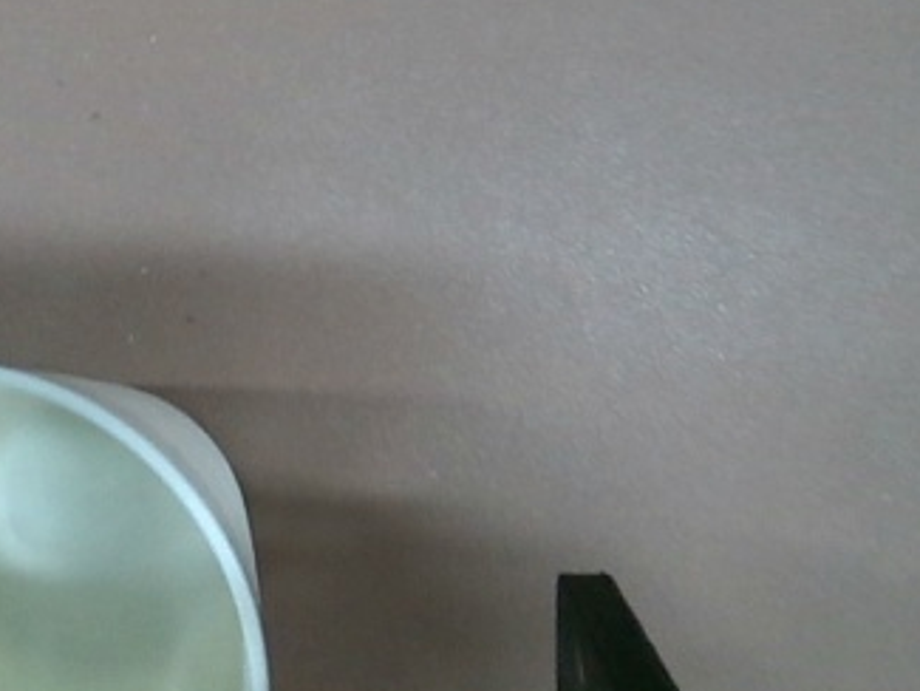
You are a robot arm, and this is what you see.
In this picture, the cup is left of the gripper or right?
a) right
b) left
b) left
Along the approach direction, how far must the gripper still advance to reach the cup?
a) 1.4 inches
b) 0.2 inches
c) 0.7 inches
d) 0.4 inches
a) 1.4 inches
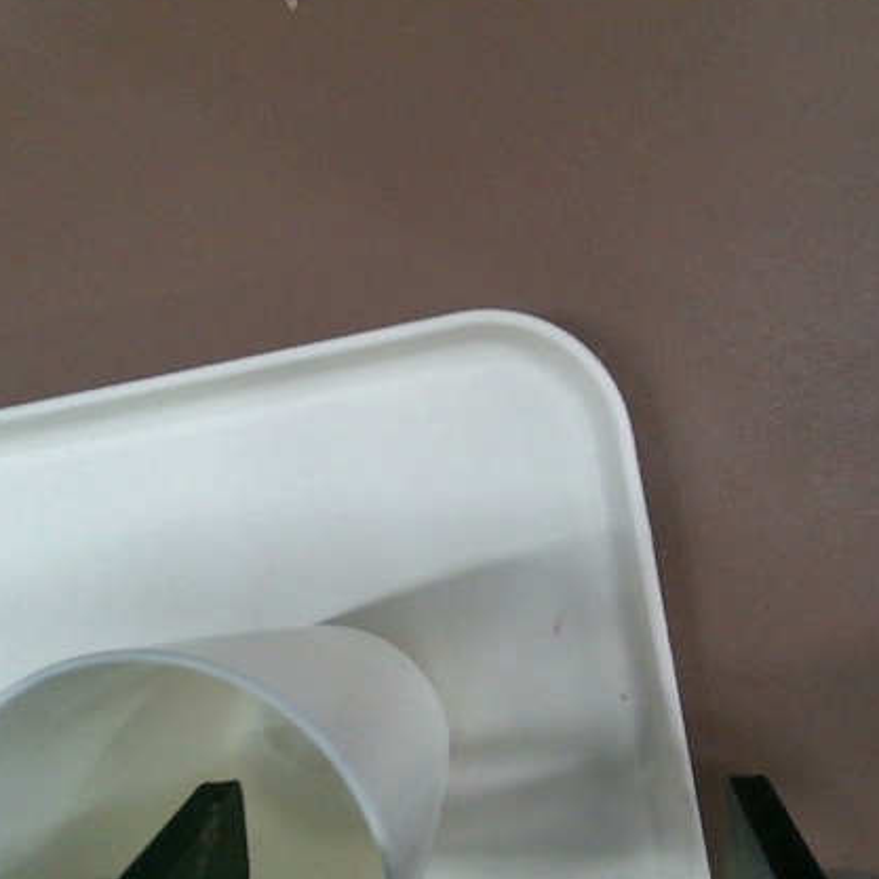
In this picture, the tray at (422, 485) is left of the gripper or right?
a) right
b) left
b) left
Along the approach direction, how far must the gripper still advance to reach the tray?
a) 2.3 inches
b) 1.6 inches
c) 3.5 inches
b) 1.6 inches
